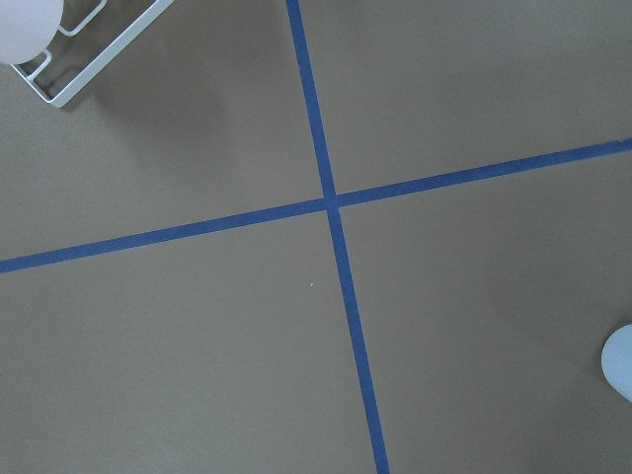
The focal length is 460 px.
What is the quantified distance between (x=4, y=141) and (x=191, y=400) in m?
0.263

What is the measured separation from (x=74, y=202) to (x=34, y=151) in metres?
0.055

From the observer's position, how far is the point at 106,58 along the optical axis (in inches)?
14.59

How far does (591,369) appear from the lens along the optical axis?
36.0cm

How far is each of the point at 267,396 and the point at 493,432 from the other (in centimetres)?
18.1

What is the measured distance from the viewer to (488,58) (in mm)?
366

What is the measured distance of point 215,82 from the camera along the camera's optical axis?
373 mm

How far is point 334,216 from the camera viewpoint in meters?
0.368

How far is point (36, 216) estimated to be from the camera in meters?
0.377

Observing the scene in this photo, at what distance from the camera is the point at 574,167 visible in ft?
1.190

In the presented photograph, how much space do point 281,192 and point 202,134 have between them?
8.0 centimetres

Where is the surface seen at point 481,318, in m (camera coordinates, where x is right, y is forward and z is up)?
(0.130, 0.363, -0.062)

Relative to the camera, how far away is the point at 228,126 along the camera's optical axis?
372mm

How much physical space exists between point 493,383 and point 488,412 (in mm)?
23

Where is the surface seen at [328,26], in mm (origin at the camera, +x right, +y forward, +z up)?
(10, 371, 172)

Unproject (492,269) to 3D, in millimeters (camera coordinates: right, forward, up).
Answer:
(139, 364, -23)

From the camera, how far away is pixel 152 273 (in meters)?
0.373

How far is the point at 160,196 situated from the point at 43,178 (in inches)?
3.88
